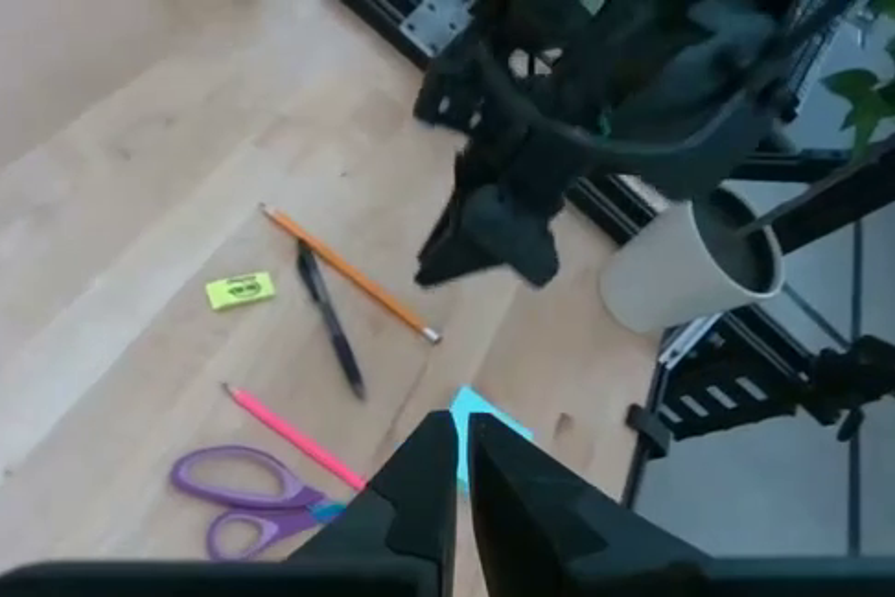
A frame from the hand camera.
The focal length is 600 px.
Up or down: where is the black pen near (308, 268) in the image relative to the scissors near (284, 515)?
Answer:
Up
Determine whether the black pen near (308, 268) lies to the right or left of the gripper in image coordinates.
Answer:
Left
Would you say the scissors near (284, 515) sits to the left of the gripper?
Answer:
Yep
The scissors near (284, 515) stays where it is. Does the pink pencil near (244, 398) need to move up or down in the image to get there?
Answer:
Down
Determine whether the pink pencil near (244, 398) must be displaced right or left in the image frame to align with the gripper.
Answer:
Right
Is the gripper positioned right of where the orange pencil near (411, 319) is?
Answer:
Yep
